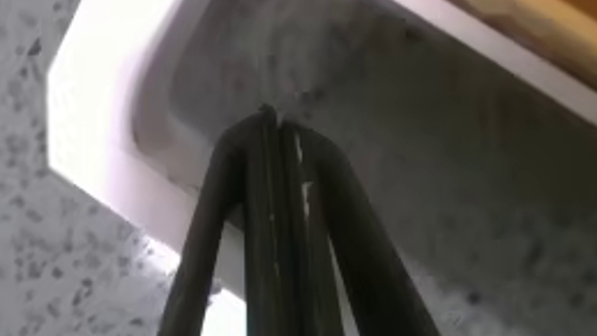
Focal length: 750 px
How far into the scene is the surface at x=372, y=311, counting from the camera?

9.2 centimeters

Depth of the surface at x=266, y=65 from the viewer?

14.9 centimeters

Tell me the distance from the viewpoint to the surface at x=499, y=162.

14.7 centimeters

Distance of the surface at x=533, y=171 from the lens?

14.6 centimeters

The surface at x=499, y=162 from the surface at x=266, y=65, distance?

4.8 centimeters

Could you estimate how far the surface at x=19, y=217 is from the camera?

16.3 centimeters

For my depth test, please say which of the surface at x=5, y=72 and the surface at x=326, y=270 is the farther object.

the surface at x=5, y=72

